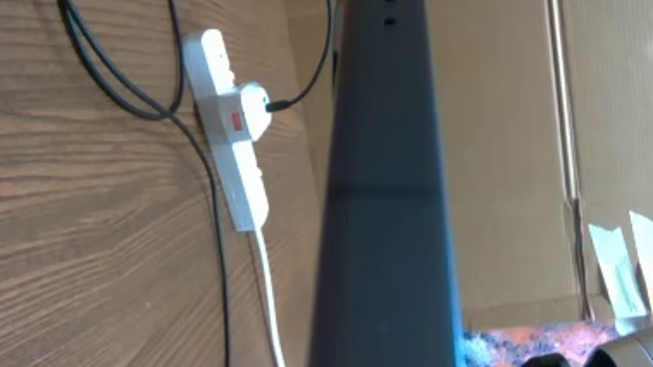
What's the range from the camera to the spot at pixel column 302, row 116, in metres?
About 0.990 metres from the camera.
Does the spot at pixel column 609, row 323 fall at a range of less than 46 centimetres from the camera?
No.
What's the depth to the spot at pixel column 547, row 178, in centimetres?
I'd estimate 94.6 centimetres.
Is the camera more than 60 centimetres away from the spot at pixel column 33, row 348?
No.
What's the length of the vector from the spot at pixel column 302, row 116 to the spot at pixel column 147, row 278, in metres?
Around 0.616 metres, point to point.
